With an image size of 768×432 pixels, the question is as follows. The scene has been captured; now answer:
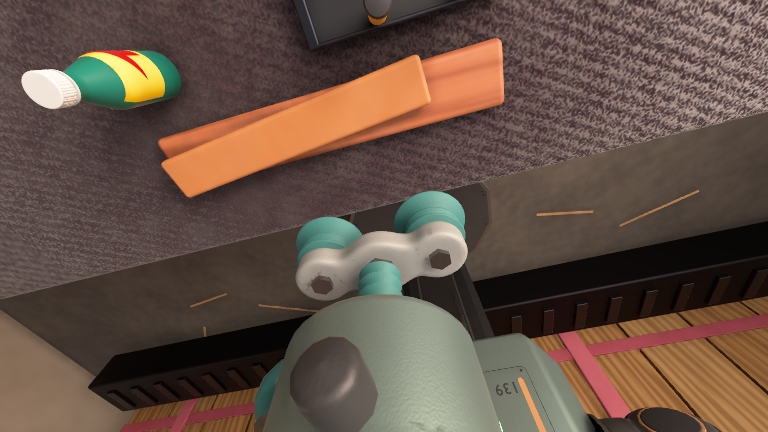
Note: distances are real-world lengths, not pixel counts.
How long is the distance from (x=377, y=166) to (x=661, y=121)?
1.376 feet

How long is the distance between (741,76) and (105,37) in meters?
0.825

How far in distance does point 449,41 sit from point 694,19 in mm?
302

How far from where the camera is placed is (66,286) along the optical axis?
1.578 meters

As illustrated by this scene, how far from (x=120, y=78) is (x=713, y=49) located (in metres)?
0.701

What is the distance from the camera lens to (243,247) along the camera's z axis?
4.819ft

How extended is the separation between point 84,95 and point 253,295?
1.575m

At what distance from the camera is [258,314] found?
5.676 feet

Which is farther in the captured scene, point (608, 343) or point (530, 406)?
point (608, 343)

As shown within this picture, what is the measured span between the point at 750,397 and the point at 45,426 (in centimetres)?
364.5

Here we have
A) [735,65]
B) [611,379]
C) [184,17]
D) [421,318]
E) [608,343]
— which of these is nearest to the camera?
[421,318]

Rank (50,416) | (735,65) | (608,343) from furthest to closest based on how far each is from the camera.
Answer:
(50,416) > (608,343) > (735,65)

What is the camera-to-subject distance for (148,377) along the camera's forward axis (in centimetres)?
159.7

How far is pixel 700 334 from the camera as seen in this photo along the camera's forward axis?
1.372m

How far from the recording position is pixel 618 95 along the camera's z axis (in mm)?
391

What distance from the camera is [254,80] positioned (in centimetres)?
37.1

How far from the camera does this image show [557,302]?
4.457ft

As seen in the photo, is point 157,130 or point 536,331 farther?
point 536,331

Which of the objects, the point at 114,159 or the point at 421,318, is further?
the point at 114,159

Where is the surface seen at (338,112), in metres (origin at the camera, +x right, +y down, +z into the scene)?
(-0.058, -0.133, 0.362)

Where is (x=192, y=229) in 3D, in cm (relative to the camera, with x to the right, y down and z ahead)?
(-33.1, 2.3, 48.7)

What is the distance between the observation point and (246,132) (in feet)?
1.221

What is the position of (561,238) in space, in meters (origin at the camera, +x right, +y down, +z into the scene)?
(0.934, 0.118, 1.486)
